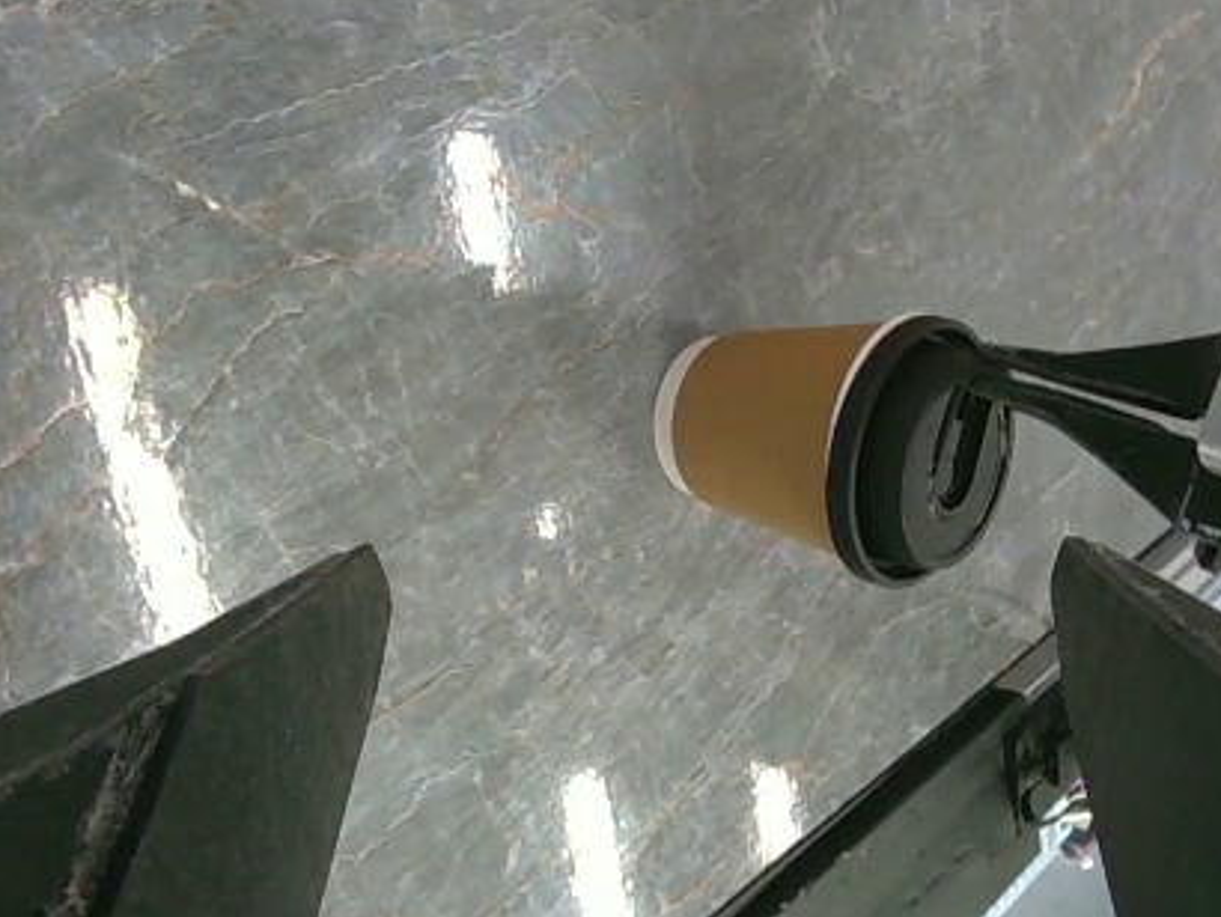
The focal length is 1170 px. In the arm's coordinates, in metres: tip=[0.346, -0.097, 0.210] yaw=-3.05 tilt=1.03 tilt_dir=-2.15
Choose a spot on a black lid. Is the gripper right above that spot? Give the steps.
Black lid: pixel (921, 448)
Where the gripper would land: (137, 424)
Offset right in the image ≈ 0.184 m
Offset up in the image ≈ -0.017 m
Image right, in the arm's axes = (cos(yaw), sin(yaw)) = (cos(-3.05), sin(-3.05)) = (-0.996, -0.091)
Image up, in the arm's axes = (-sin(yaw), cos(yaw)) = (0.091, -0.996)
Move = offset right · image right + offset up · image up = 0.184 · (-0.996, -0.091) + (-0.017) · (0.091, -0.996) = (-0.185, 0.000) m
New position = tip + move = (0.346, -0.097) + (-0.185, 0.000) = (0.161, -0.097) m
Length of the move = √((-0.185)² + 0.000²) = 0.185 m
Lined up (within 0.02 m)? 0.185 ≥ 0.02, so no
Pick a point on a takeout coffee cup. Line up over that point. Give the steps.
Takeout coffee cup: pixel (841, 436)
Where the gripper would land: (137, 424)
Offset right in the image ≈ 0.164 m
Offset up in the image ≈ -0.012 m
Image right, in the arm's axes = (cos(yaw), sin(yaw)) = (cos(-3.05), sin(-3.05)) = (-0.996, -0.091)
Image up, in the arm's axes = (-sin(yaw), cos(yaw)) = (0.091, -0.996)
Move = offset right · image right + offset up · image up = 0.164 · (-0.996, -0.091) + (-0.012) · (0.091, -0.996) = (-0.164, -0.003) m
New position = tip + move = (0.346, -0.097) + (-0.164, -0.003) = (0.182, -0.100) m
Length of the move = √((-0.164)² + (-0.003)²) = 0.164 m
Lined up before the move (within 0.02 m)? 0.164 ≥ 0.02, so no
